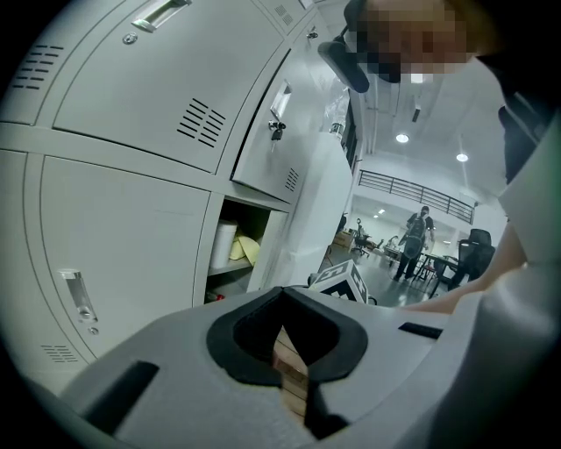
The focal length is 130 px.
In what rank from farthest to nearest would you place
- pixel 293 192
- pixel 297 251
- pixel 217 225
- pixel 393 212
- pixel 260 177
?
pixel 393 212 > pixel 297 251 > pixel 293 192 > pixel 217 225 > pixel 260 177

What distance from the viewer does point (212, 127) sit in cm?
17.7

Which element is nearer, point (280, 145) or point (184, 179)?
point (184, 179)

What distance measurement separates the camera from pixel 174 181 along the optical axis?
0.16 m

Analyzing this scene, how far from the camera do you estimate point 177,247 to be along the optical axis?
19.4 cm

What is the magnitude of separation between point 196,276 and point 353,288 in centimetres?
28.5

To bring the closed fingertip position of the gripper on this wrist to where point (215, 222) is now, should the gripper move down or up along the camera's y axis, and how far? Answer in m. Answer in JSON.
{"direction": "up", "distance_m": 0.056}

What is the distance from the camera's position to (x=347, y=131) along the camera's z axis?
11.723ft

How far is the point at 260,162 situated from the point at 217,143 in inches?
3.81

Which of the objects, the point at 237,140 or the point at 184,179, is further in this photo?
the point at 237,140

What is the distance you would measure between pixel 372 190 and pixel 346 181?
5469 millimetres

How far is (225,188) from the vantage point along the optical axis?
0.788 ft

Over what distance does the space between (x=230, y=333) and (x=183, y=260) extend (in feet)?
0.74

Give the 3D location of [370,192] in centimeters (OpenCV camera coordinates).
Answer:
(377.4, -131.9, 484.6)

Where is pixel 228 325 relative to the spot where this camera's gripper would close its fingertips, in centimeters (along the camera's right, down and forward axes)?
(-3.2, -0.6, -6.0)

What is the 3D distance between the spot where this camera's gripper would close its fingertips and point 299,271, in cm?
48.4

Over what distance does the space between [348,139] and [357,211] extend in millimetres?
2785

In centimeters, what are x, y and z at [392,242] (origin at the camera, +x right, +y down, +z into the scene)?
(431.2, 71.9, 417.9)

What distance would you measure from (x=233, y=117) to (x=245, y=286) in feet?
2.13

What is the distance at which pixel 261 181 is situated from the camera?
11.34 inches

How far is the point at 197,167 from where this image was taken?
186 millimetres

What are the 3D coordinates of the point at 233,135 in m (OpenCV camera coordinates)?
(-0.087, -0.165, 0.212)

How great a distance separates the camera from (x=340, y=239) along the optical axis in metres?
4.26

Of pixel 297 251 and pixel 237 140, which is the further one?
pixel 297 251

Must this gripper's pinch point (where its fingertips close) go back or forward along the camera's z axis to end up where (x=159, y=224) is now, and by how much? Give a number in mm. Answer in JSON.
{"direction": "forward", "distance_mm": 51}

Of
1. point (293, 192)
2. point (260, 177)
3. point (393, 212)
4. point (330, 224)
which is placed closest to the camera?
point (260, 177)

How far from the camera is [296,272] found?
535 millimetres
